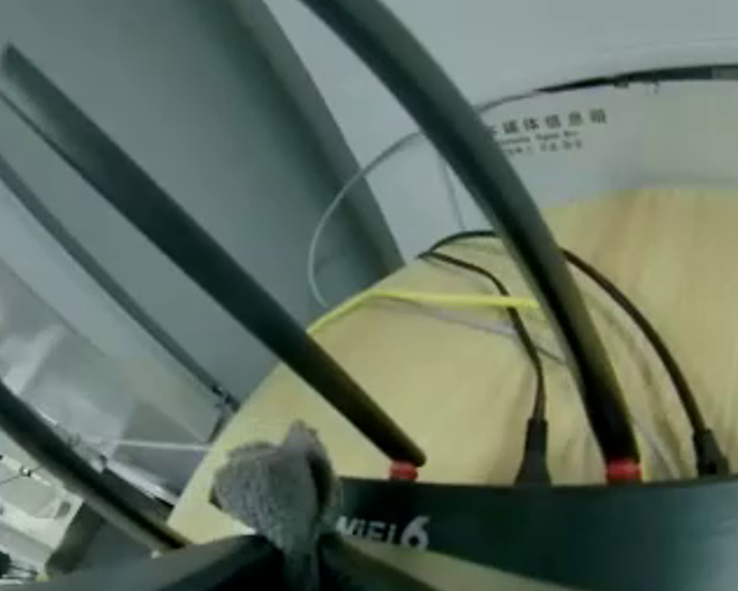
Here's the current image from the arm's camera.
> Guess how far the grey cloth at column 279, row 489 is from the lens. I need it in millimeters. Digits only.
87
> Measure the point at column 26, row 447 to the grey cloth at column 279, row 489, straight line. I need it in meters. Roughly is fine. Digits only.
0.07
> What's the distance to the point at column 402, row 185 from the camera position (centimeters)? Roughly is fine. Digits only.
41
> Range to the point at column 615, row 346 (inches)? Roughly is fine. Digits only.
7
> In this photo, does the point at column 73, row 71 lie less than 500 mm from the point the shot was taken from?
yes
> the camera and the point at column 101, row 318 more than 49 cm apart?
no
